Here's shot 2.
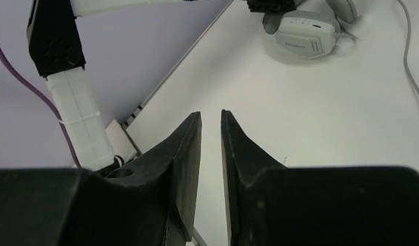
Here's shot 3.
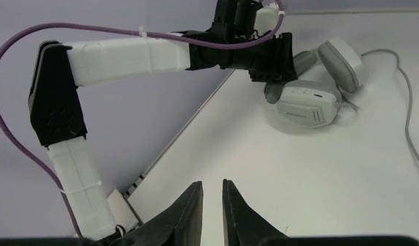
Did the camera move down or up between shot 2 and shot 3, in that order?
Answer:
up
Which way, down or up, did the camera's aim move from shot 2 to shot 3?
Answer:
up
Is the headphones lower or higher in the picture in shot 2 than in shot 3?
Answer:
higher
